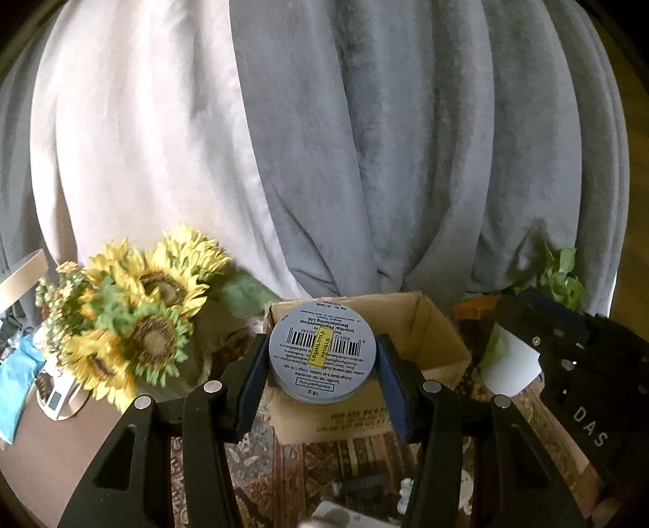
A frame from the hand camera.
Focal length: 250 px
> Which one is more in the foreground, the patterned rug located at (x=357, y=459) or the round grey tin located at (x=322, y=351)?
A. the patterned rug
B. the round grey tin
B. the round grey tin
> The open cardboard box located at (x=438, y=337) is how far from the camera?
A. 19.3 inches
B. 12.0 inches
B. 12.0 inches
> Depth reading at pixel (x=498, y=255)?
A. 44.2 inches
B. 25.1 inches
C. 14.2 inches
C. 14.2 inches
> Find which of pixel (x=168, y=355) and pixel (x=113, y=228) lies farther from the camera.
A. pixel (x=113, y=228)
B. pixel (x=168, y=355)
A. pixel (x=113, y=228)
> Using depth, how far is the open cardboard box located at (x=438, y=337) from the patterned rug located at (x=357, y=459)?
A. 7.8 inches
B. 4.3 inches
A. 7.8 inches
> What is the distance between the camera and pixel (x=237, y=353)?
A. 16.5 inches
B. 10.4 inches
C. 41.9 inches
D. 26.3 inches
A. 16.5 inches
